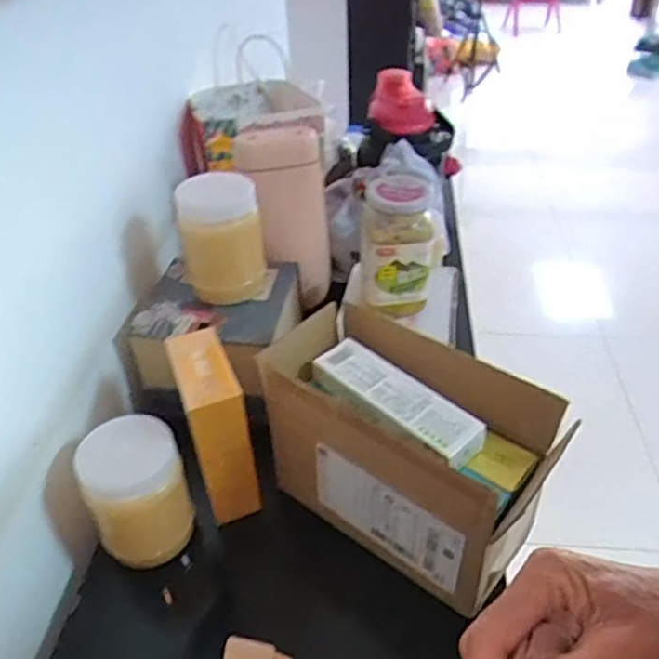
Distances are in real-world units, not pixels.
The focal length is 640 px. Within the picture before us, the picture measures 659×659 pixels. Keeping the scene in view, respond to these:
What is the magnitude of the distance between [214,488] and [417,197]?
0.31 m

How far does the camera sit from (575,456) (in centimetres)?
193.7

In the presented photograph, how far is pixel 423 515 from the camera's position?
0.43 m

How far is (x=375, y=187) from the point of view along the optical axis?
0.58 metres

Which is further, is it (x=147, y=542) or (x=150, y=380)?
(x=150, y=380)

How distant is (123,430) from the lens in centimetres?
47.4

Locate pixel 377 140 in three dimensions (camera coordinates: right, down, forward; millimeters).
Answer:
(67, -261, 882)

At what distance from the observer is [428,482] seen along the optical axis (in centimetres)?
41.1

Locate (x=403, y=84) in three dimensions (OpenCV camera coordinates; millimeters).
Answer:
(101, -333, 865)

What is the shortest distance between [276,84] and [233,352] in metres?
0.38

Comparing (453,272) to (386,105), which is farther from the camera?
(386,105)

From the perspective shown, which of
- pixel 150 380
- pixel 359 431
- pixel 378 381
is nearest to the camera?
pixel 359 431

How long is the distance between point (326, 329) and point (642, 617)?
0.32 metres

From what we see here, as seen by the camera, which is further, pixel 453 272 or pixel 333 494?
pixel 453 272

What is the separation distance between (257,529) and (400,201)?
1.074 feet

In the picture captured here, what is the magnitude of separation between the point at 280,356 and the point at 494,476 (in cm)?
19.0

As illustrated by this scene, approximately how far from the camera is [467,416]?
45.3cm

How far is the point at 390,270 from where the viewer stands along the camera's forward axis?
0.58 metres

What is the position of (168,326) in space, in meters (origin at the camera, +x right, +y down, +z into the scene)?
(-0.146, -0.003, 0.580)

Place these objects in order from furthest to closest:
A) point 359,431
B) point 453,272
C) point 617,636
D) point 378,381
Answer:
point 453,272 > point 378,381 > point 359,431 > point 617,636

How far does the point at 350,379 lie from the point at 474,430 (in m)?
0.10

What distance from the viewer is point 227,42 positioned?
2.534 ft

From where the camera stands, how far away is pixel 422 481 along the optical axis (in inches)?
16.33
